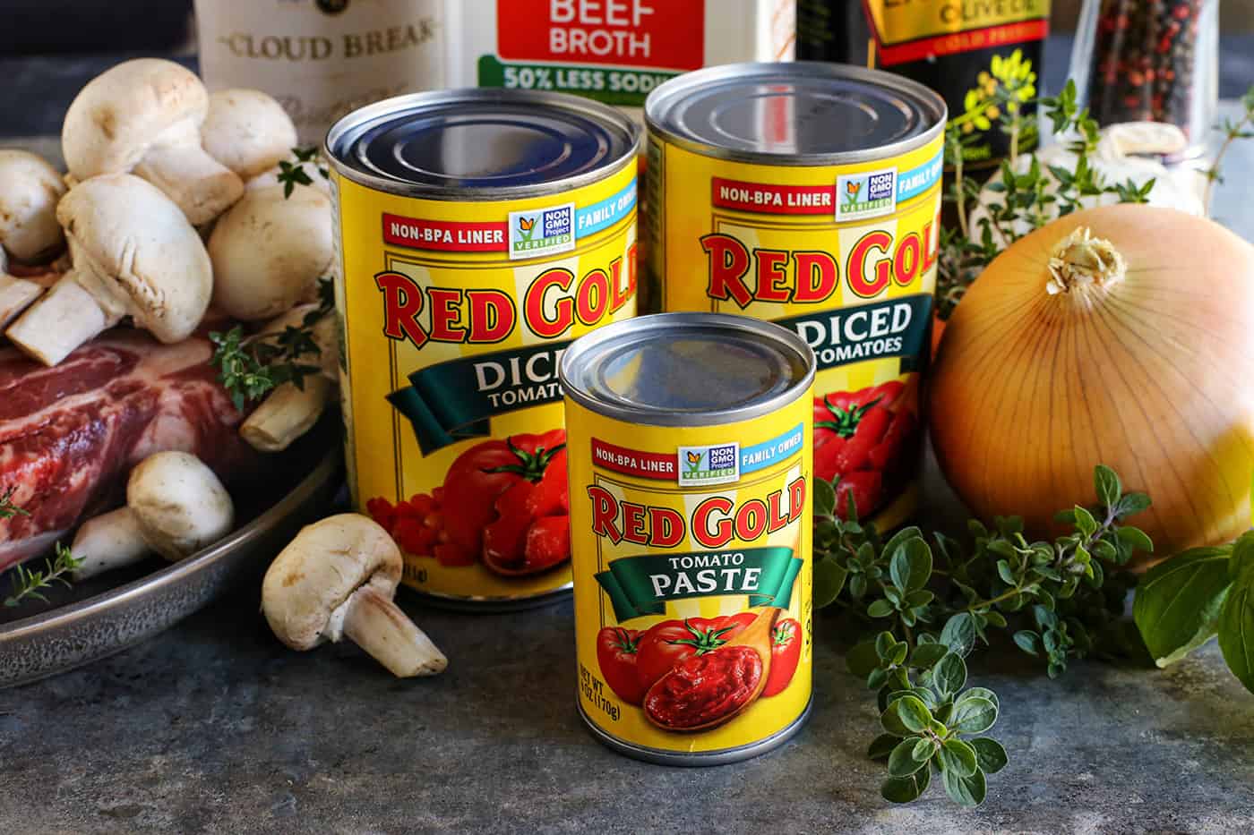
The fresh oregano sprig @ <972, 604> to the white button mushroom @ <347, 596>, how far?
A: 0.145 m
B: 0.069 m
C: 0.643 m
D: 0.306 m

A

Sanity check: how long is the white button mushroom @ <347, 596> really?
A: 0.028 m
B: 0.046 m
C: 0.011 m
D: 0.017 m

B

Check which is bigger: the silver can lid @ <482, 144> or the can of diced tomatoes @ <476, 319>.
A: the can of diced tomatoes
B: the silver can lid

A

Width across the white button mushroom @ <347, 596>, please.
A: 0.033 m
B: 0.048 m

A

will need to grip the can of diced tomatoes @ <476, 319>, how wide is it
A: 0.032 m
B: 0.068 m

B

